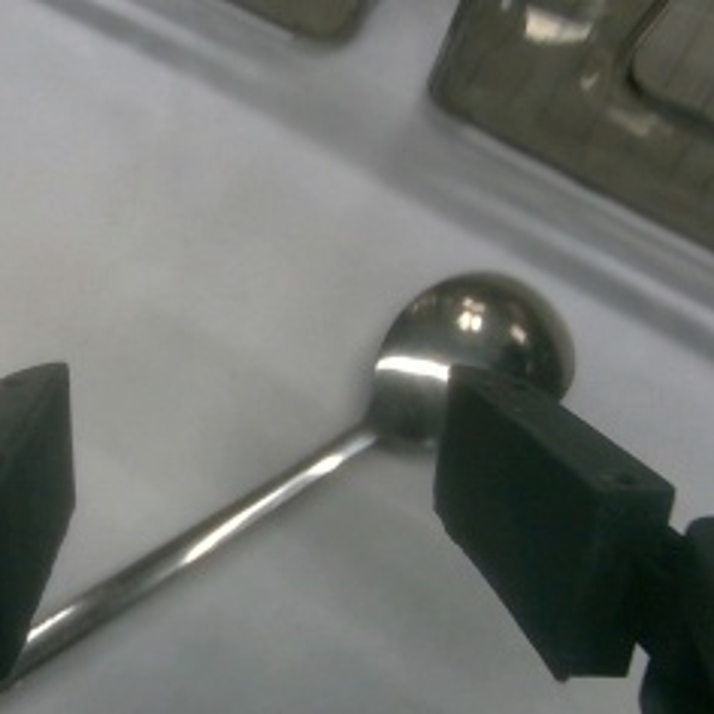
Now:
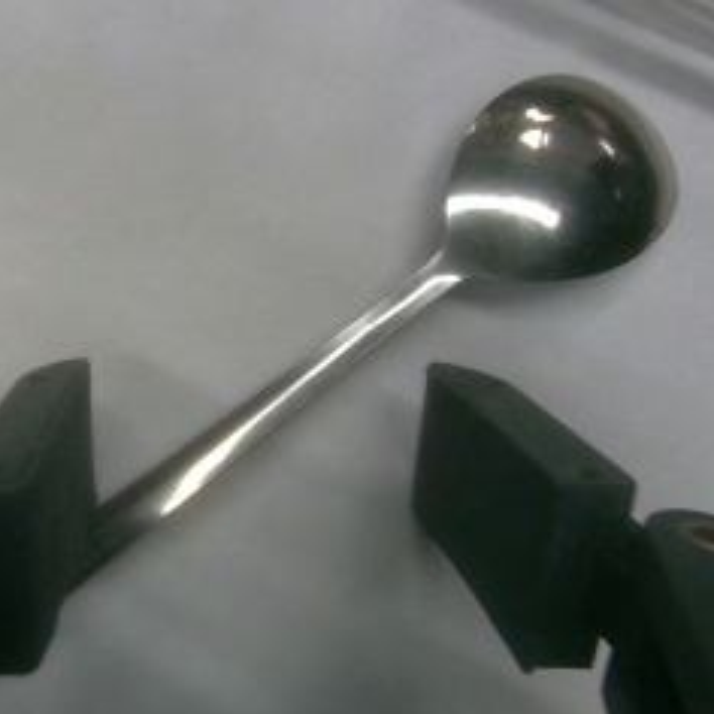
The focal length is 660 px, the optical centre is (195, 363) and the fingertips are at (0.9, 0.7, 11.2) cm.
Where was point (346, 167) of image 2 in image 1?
[305, 332]
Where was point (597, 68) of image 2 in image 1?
[520, 265]
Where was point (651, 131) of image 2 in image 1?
[559, 321]
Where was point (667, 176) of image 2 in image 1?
[567, 360]
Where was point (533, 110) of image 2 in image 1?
[461, 296]
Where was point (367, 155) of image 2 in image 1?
[323, 323]
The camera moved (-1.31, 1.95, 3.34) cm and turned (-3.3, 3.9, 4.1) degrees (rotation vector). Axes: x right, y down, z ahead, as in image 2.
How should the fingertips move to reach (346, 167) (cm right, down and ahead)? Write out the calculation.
Match in image 1: (305, 332)
Lens distortion: small
With the camera's turn undone = (305, 332) rotated by (3.3, -3.9, -4.1) degrees = (256, 288)
Parallax in y = 288 - 167 = 121 px
Pixels from centre = 288 - 363 = -75 px
Depth = (focal length × move down - pixels from centre × move ahead) / parallax = (660 × 1.95 - (-75) × 3.34) / 121 = (1287 - (-250.5)) / 121 = 1537.5 / 121 = 12.7 cm
Right of the camera = (x - centre x) × depth / focal length = (346 - 195) × 12.7 / 660 = 2.9 cm
Down from the camera = (y - centre y) × depth / focal length = (167 - 363) × 12.7 / 660 = -3.8 cm
From the fingertips = (right, down, depth) - fingertips = (2.9, -3.8, 12.7) - (0.9, 0.7, 11.2) = (2.0, -4.5, 1.5) cm
Would closing now pinch that exact spot? no
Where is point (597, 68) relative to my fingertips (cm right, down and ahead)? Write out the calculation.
Match in image 1: (520, 265)
Lens distortion: small
With the camera's turn undone = (520, 265) rotated by (3.3, -3.9, -4.1) degrees = (460, 208)
Parallax in y = 208 - 68 = 140 px
Pixels from centre = 208 - 363 = -155 px
Depth = (focal length × move down - pixels from centre × move ahead) / parallax = (660 × 1.95 - (-155) × 3.34) / 140 = (1287 - (-517.7)) / 140 = 1804.7 / 140 = 12.9 cm
Right of the camera = (x - centre x) × depth / focal length = (597 - 195) × 12.9 / 660 = 7.9 cm
Down from the camera = (y - centre y) × depth / focal length = (68 - 363) × 12.9 / 660 = -5.8 cm
From the fingertips = (right, down, depth) - fingertips = (7.9, -5.8, 12.9) - (0.9, 0.7, 11.2) = (7.0, -6.5, 1.7) cm
Would closing now pinch that exact spot? no
